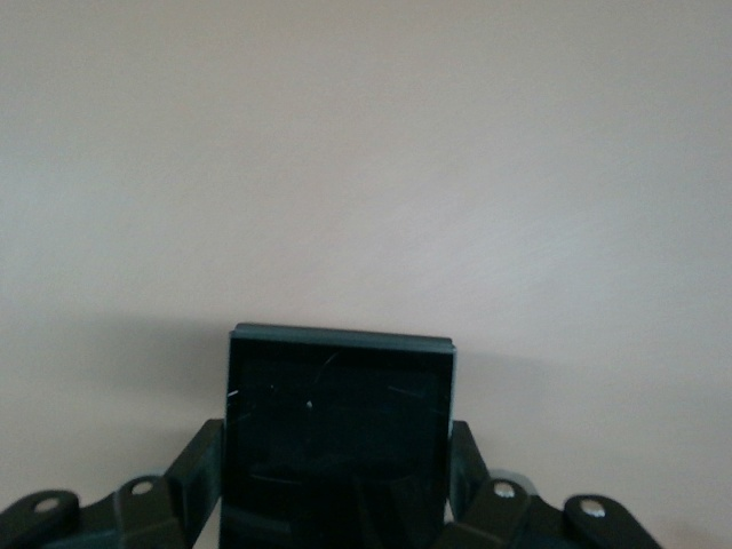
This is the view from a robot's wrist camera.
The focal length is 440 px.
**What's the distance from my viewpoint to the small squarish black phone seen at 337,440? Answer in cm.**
about 14.2 cm

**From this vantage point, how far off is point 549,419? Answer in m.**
about 0.208 m

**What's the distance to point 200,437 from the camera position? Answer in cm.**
about 13.9 cm

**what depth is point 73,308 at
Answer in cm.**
about 21.8 cm

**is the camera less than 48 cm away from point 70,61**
yes

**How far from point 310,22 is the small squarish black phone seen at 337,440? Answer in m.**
about 0.201 m

